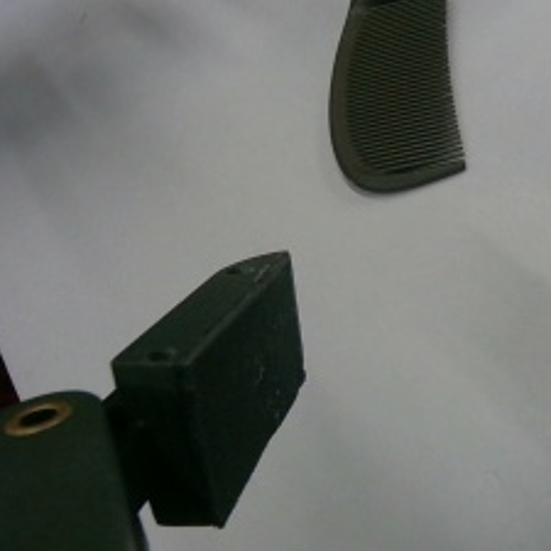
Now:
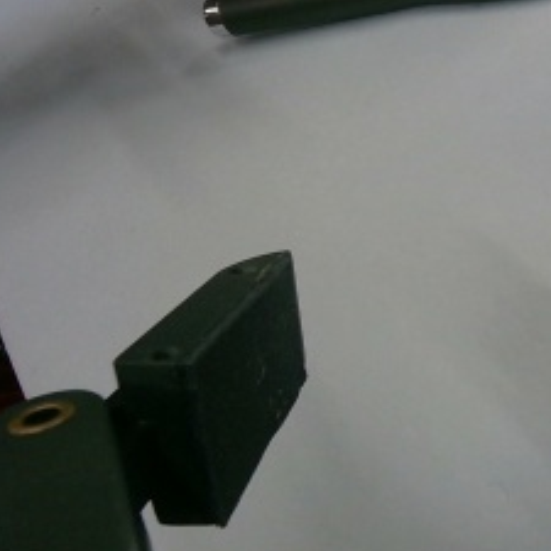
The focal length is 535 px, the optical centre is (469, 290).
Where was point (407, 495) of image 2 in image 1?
[402, 486]
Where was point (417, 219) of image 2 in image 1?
[407, 210]
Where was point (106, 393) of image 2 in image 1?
[103, 393]
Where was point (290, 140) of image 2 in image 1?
[278, 137]
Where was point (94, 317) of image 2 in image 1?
[87, 319]
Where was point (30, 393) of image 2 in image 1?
[25, 394]
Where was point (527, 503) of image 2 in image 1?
[522, 489]
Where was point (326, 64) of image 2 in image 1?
[314, 60]
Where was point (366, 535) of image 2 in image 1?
[361, 526]
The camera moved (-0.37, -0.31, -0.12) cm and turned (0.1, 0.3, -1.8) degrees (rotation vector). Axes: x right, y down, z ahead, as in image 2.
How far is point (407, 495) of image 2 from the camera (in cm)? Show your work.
Match in image 1: (402, 486)
Lens distortion: small
With the camera's turn undone = (402, 486) rotated by (-0.1, -0.3, 1.8) degrees = (393, 485)
Parallax in x = 393 - 407 = -14 px
Pixels from centre = 393 - 469 = -76 px
Depth = (focal length * move right - pixels from centre * move ahead) / parallax = (535 * (-0.37) - (-76) * (-0.12)) / (-14) = (-197.95 - 9.12) / (-14) = -207.07 / (-14) = 14.8 cm
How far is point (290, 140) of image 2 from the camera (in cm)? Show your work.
Match in image 1: (278, 137)
Lens distortion: small
With the camera's turn undone = (278, 137) rotated by (-0.1, -0.3, 1.8) degrees = (280, 132)
Parallax in x = 280 - 290 = -10 px
Pixels from centre = 280 - 469 = -189 px
Depth = (focal length * move right - pixels from centre * move ahead) / parallax = (535 * (-0.37) - (-189) * (-0.12)) / (-10) = (-197.95 - 22.68) / (-10) = -220.63 / (-10) = 22.1 cm
